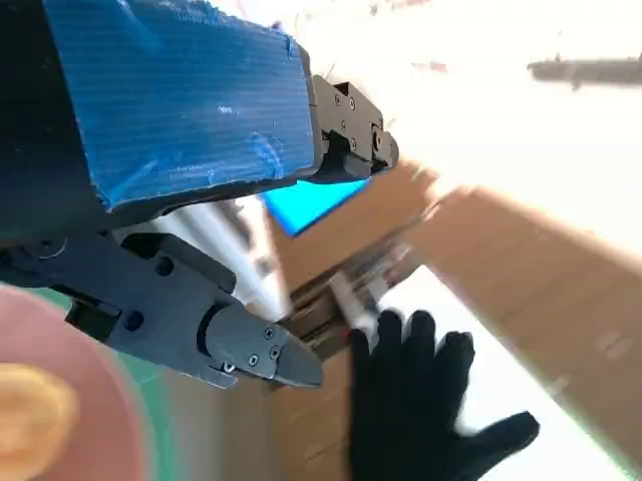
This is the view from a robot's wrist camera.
### Compute the depth of point (238,431) in camera coordinates. A rough figure will do.
Depth: 7ft.

### Please report the distance between the lens and point (216,239). A rough figure will do.
I'd say 4ft.

### Which is the closer of the two, point (15,341) or point (204,222)?
Looks like point (15,341).

### How far is it from point (301,270) over to point (216,239)? A rough figure will do.
Roughly 9ft in a straight line.

### Depth to point (301,270), please. A rough figure will do.
13ft or so.

### Tell me the distance from the camera to point (238,458). A rough figure will do.
Depth: 7ft.

